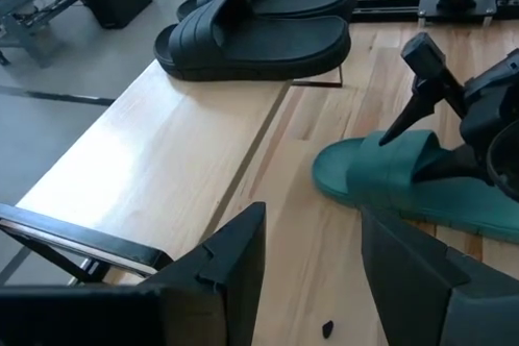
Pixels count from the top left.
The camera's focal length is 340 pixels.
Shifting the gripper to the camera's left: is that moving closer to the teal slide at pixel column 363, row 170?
no
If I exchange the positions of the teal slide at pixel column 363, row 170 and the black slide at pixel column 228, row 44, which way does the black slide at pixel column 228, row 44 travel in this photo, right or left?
right
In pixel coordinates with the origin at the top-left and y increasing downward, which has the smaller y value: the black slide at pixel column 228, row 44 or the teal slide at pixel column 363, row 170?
the black slide
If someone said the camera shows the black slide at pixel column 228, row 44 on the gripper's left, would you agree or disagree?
agree
